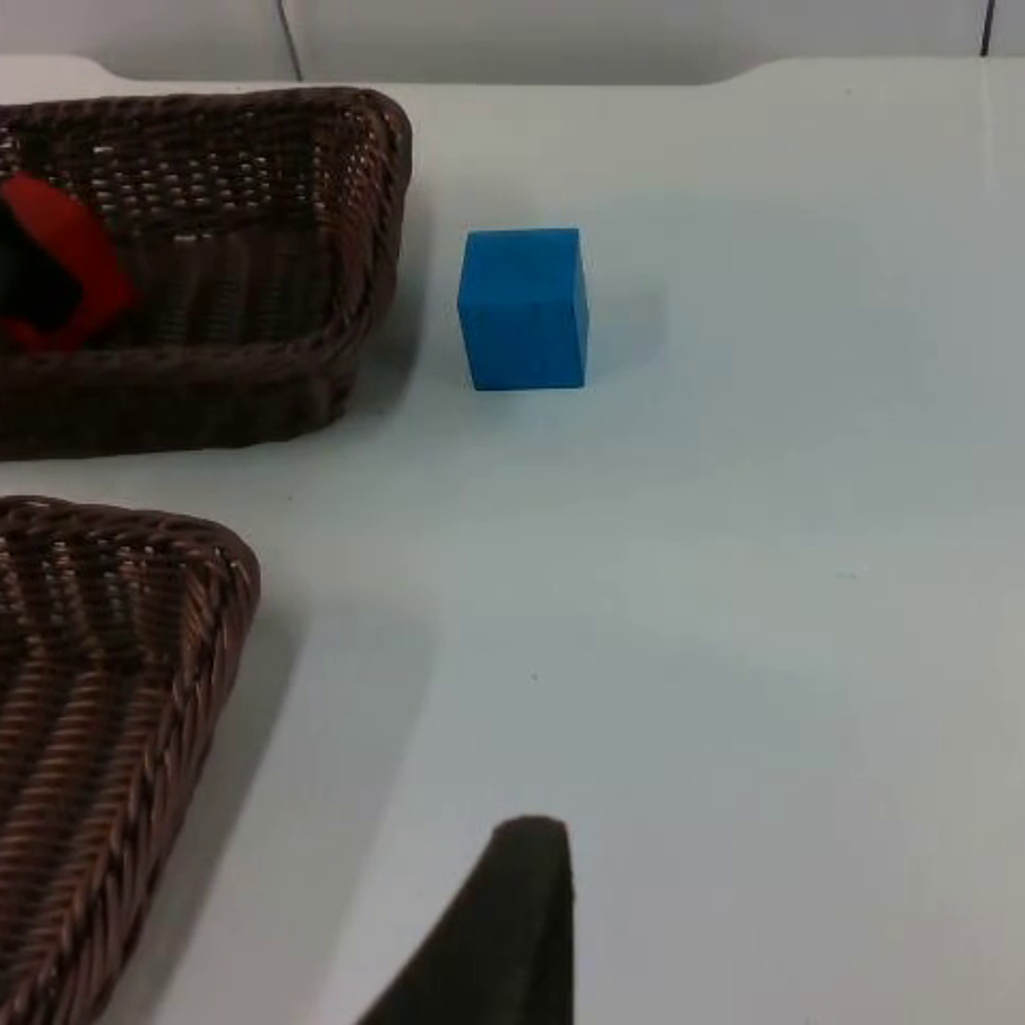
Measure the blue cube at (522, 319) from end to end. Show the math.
True size ~ 6.6 cm
Edges: (520, 232), (525, 388)
Apparent size = sqrt((525 - 520)**2 + (388 - 232)**2) = 156 px
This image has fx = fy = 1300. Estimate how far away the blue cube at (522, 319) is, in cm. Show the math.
Depth = focal length * true size / apparent size = 1300 * 6.6 / 156 = 55.0 cm
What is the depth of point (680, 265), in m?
0.623
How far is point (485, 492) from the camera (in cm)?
53.3
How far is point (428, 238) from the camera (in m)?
0.649
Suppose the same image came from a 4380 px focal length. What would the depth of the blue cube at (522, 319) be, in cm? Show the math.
Depth = focal length * true size / apparent size = 4380 * 6.6 / 156 = 185.3 cm
